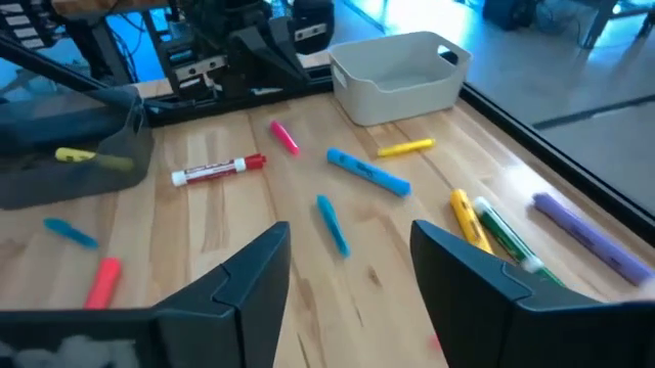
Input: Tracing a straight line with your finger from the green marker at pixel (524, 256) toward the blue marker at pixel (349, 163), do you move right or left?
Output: left
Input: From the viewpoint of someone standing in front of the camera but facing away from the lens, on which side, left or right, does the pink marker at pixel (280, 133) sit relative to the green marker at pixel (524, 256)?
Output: left
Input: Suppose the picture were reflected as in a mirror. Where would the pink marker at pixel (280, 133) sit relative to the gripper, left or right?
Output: right
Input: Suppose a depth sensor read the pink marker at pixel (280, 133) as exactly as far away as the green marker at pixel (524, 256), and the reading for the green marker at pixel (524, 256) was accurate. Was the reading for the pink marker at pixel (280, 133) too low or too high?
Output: too low
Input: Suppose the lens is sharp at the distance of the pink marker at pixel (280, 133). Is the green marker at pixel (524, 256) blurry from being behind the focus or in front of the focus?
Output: in front of the focus
